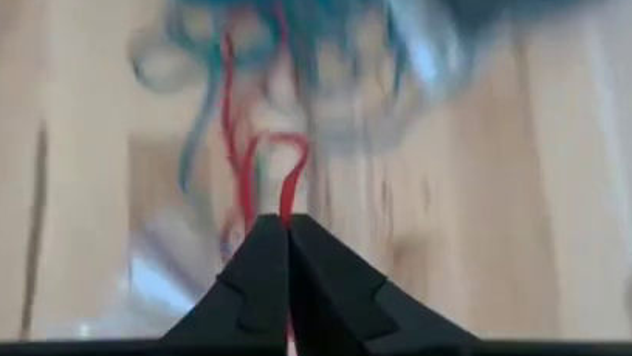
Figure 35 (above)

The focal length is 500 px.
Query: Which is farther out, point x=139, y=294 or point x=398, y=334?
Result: point x=139, y=294
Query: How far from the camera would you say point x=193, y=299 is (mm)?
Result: 255 mm
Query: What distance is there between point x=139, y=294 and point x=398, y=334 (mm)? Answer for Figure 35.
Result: 216 mm
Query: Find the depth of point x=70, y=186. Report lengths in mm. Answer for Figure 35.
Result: 252 mm
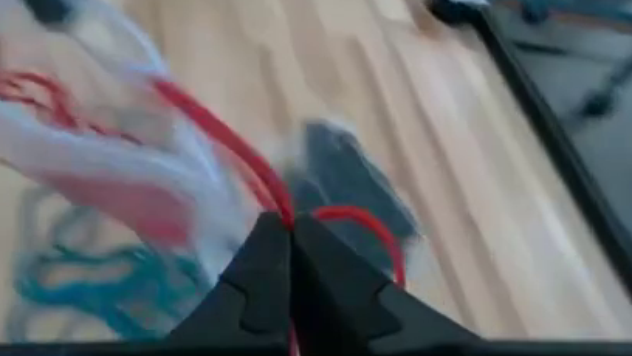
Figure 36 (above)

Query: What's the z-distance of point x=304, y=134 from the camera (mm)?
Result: 390 mm
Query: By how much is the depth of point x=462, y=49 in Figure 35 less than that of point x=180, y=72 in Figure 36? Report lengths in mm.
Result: 124 mm
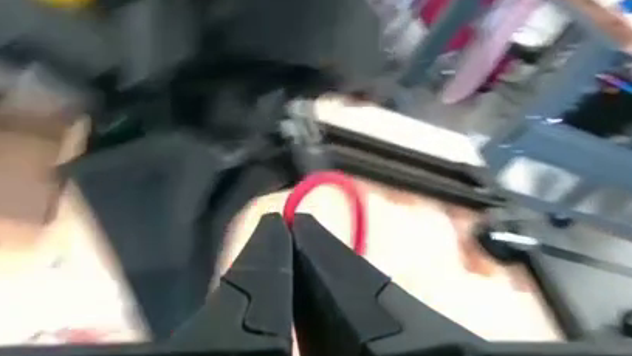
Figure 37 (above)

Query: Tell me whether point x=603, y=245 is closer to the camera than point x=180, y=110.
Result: no
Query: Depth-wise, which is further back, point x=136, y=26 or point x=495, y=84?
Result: point x=495, y=84
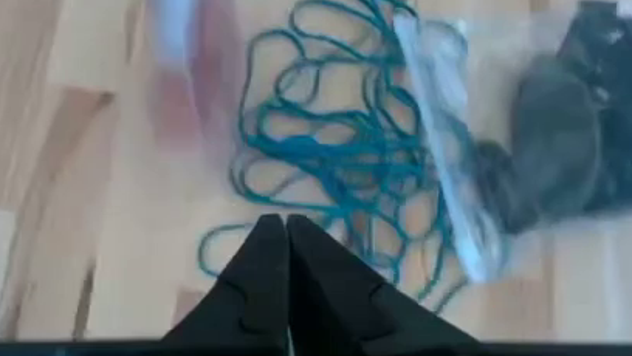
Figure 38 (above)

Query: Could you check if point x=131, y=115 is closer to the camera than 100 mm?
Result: no
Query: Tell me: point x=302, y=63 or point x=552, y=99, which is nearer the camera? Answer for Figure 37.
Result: point x=302, y=63
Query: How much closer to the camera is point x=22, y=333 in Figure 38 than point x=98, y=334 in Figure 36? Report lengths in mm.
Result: 51 mm
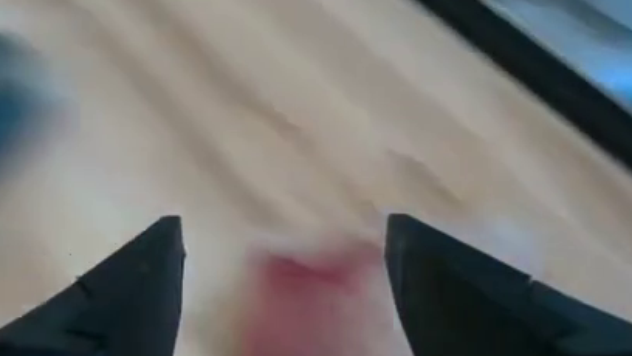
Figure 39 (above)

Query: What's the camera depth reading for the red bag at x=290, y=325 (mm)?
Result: 282 mm
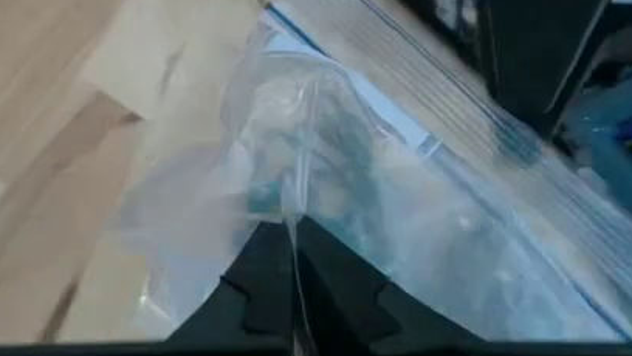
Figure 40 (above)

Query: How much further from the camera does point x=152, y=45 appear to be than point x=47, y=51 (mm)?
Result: 54 mm
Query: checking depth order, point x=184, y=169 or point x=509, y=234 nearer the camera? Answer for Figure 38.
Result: point x=184, y=169
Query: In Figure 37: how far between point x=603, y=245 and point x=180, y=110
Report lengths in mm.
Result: 2867 mm
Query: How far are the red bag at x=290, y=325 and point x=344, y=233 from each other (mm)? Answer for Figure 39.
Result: 63 mm
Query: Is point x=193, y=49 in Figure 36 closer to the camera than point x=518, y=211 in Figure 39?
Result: no
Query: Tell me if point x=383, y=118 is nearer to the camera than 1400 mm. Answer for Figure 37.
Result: yes
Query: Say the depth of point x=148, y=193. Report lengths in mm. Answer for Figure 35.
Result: 258 mm
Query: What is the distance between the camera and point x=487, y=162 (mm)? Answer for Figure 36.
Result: 528 mm
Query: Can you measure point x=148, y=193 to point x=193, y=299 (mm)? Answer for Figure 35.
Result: 60 mm
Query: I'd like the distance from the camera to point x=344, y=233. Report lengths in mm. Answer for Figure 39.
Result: 306 mm
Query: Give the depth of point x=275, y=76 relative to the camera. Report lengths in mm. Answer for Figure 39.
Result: 341 mm
